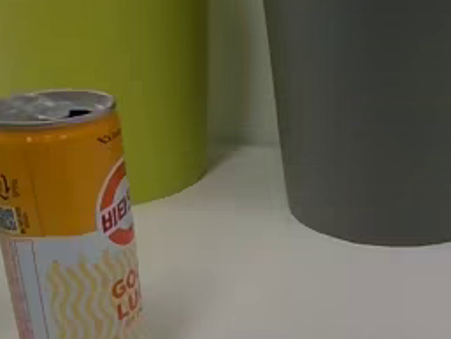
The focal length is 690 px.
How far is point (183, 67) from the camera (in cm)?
51.4
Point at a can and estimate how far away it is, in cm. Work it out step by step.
Pixel: (57, 181)
Opposite edges: (5, 264), (133, 241)
Apparent size = sqrt((133 - 5)^2 + (264 - 241)^2) = 130 px
Real size: about 5.0 cm
Distance = focal length * real size / apparent size = 690 * 5.0 / 130 = 26.5 cm
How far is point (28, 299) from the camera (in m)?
0.27
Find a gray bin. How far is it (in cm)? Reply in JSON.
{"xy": [399, 34], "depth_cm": 39.5}
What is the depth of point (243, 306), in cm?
38.9
